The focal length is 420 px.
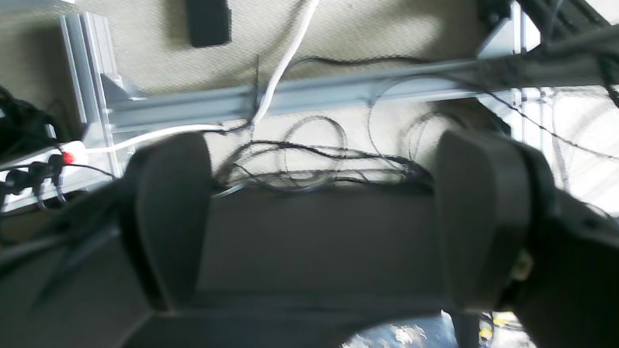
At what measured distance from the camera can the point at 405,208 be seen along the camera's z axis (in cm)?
62.9

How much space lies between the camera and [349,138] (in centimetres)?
85.0

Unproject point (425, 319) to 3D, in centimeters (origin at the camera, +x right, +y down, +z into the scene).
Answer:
(10.4, 13.0, 36.6)

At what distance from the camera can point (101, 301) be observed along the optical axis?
0.258 ft

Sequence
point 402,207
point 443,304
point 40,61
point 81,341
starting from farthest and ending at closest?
1. point 40,61
2. point 402,207
3. point 443,304
4. point 81,341

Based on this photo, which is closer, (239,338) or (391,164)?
(239,338)

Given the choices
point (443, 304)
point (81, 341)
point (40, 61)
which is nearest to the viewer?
point (81, 341)

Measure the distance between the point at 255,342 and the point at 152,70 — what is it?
660 mm

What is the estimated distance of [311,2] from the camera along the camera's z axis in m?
0.793

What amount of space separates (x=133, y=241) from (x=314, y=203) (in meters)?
0.632

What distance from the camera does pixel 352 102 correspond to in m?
0.795

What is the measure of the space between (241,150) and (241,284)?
500mm

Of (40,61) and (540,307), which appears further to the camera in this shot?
(40,61)

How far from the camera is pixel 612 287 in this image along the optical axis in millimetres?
62

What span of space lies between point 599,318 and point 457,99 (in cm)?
77.9

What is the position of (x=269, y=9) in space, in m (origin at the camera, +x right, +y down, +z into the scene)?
(-0.073, -0.309, 0.810)

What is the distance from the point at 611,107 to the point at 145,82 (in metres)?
0.909

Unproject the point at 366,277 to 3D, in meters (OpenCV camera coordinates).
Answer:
(0.058, 0.105, 0.420)

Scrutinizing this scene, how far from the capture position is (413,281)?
39.9cm

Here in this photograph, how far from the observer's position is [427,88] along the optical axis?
0.759m

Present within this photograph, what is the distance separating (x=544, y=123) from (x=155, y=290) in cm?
82.2

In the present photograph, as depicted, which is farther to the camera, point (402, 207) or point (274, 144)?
point (274, 144)

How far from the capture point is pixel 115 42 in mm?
887
